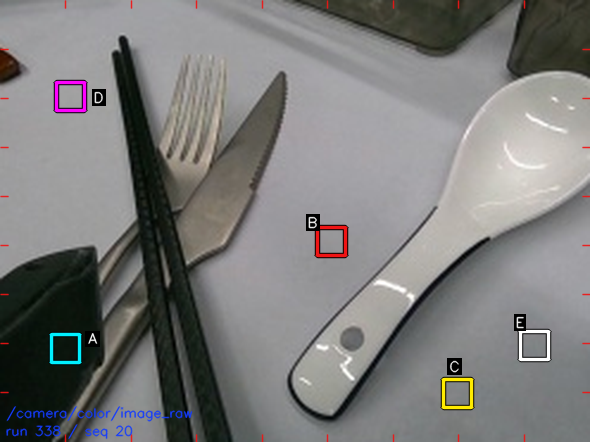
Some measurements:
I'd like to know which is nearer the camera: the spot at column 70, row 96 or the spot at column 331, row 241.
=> the spot at column 331, row 241
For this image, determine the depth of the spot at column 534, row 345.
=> about 5.3 in
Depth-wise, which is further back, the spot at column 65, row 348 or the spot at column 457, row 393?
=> the spot at column 457, row 393
